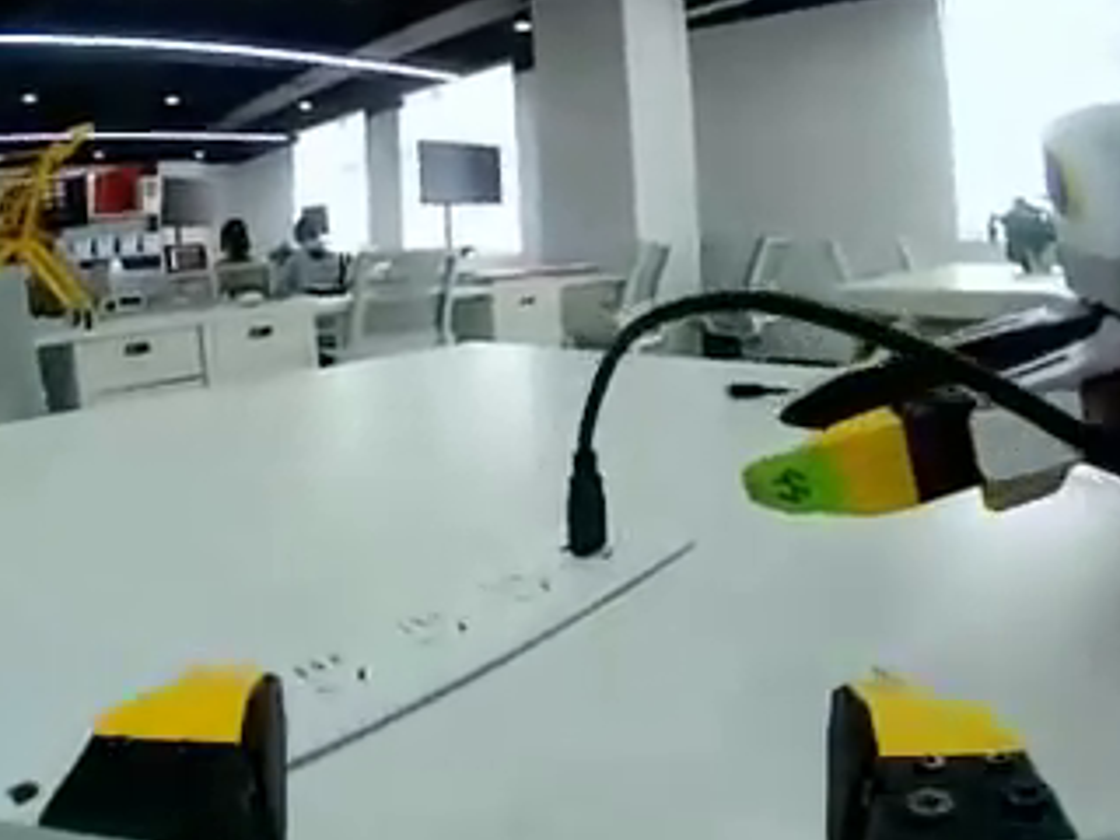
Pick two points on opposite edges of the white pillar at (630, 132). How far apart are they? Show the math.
Real size ~ 96.4 cm
Endpoints: (532, 137), (693, 130)
Apparent size = sqrt((693 - 532)**2 + (137 - 130)**2) = 161 px
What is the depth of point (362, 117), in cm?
608.6
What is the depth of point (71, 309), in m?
2.050
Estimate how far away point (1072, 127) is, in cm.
19.0
